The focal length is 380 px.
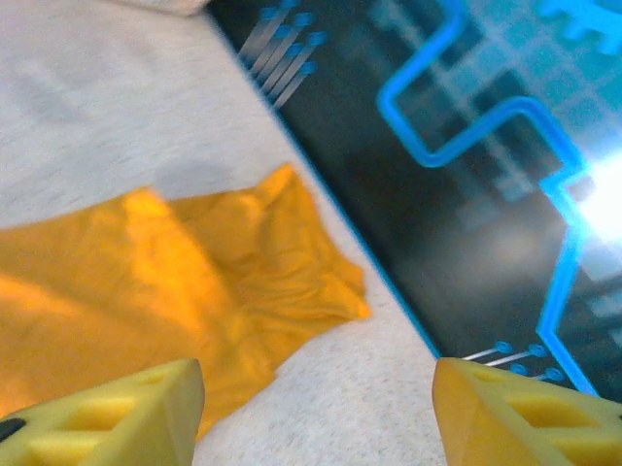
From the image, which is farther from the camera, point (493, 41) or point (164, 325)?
point (493, 41)

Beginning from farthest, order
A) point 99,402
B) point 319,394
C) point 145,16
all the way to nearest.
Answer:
1. point 145,16
2. point 319,394
3. point 99,402

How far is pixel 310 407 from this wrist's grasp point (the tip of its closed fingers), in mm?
344

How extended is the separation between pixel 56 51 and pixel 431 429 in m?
0.64

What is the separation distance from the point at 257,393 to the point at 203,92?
16.14 inches

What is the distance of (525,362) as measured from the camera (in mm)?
515

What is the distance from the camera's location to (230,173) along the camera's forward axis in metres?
0.50

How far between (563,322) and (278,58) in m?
0.56

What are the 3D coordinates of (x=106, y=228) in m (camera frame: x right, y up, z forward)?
(-0.196, 0.008, 0.360)

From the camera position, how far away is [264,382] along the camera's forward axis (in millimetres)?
378

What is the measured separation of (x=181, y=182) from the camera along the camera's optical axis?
1.455 ft

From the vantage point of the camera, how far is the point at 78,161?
0.38 m

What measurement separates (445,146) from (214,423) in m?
0.42

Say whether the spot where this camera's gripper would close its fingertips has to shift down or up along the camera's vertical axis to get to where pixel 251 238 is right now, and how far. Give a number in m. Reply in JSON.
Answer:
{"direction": "up", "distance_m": 0.033}

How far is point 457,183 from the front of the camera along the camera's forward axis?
500 mm

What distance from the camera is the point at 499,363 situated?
53.9 cm

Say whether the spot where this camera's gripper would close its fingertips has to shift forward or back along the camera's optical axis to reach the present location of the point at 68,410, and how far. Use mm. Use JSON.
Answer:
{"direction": "back", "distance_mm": 25}

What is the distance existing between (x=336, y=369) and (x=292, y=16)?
0.51 meters

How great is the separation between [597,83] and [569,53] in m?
0.04

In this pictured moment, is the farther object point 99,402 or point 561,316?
point 561,316

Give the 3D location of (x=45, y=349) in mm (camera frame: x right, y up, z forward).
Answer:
(-206, -87, 290)

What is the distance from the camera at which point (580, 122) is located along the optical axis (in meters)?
0.40

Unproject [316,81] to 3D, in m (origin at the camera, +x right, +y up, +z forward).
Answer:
(0.006, 0.238, 0.578)

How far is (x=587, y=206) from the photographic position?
42.2 centimetres

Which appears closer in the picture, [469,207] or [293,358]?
[293,358]

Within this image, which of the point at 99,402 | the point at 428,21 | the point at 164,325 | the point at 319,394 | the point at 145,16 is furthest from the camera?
the point at 145,16

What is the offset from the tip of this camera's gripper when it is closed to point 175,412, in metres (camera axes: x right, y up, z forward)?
(-0.029, -0.001, -0.016)
